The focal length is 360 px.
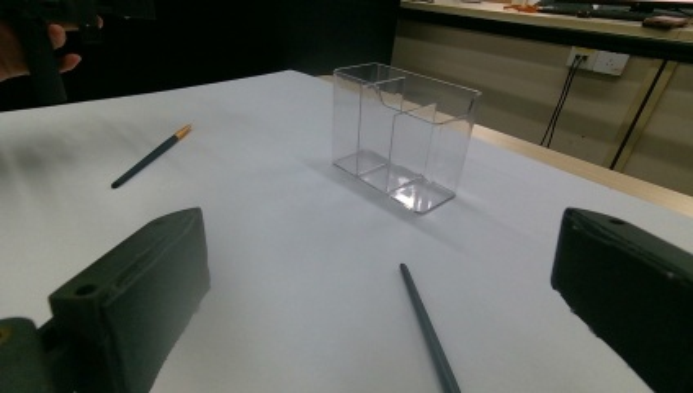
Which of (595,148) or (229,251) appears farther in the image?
(595,148)

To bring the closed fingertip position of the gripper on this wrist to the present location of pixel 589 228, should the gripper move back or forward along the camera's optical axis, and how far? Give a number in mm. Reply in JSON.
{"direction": "back", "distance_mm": 36}

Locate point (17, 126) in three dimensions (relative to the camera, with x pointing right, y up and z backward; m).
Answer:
(-0.413, 0.087, -0.444)

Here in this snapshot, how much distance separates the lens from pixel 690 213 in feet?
1.229

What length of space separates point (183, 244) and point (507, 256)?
0.259 metres

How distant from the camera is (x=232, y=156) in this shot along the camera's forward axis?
398mm

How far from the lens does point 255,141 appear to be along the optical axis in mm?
433

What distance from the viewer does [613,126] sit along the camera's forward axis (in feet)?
4.155

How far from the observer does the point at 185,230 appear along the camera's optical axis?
2.87 inches

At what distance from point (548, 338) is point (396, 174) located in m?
0.168

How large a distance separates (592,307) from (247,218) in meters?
0.263

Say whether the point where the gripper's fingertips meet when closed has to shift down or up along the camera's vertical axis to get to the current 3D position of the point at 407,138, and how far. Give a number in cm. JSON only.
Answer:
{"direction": "up", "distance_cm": 5.4}

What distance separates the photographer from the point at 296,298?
0.231 m

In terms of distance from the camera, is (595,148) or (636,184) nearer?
(636,184)

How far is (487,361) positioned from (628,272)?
0.500 feet

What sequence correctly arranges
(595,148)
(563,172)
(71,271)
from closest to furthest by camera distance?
(71,271) → (563,172) → (595,148)

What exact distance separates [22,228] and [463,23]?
4.019 feet

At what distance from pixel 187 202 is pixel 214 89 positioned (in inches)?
13.69

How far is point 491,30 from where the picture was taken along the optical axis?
1.091 m

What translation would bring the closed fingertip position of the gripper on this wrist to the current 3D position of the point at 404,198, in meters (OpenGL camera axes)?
(0.044, 0.004, -0.209)

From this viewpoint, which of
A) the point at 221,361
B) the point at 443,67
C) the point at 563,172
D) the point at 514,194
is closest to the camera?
the point at 221,361

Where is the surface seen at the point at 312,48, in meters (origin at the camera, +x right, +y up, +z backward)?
(-0.103, 0.462, -1.112)

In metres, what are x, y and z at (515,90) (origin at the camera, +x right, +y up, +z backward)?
(0.694, 0.428, -1.444)

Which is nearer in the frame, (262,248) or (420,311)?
(420,311)

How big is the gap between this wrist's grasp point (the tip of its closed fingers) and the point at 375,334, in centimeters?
12.3

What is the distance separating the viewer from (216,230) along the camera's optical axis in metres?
0.287

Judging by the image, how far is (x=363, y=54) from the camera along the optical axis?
1307 mm
